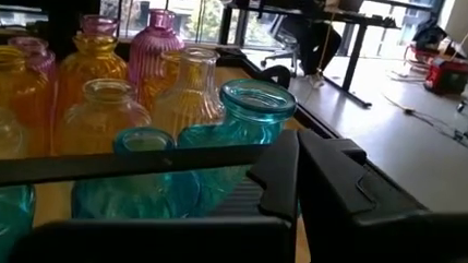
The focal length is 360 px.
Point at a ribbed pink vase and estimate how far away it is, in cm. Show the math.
Location: (97, 24)
Endpoints: (81, 23), (116, 26)
Apparent size = sqrt((116 - 81)^2 + (26 - 23)^2) = 35 px
Real size ≈ 3.6 cm
Distance from the camera = focal length * real size / apparent size = 360 * 3.6 / 35 = 37.0 cm
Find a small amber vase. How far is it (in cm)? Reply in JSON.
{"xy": [2, 84], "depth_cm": 26.4}
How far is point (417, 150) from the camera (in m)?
2.664
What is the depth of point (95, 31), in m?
0.364
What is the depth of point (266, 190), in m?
0.067
